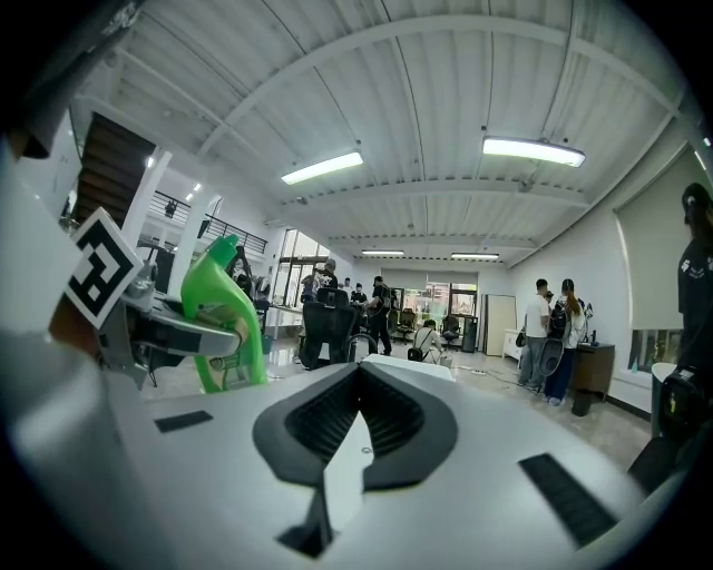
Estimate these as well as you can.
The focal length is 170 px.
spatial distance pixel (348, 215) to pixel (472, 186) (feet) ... 7.9
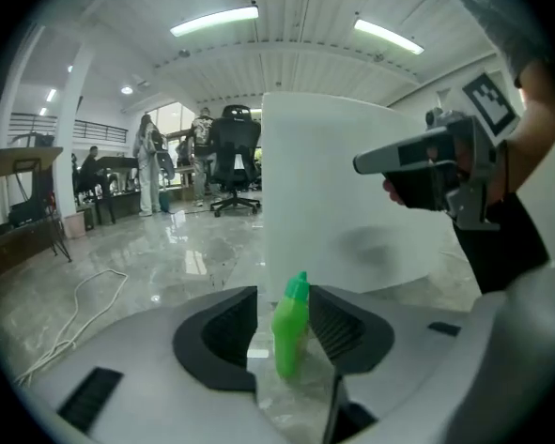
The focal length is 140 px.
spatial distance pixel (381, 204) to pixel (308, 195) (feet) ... 0.7
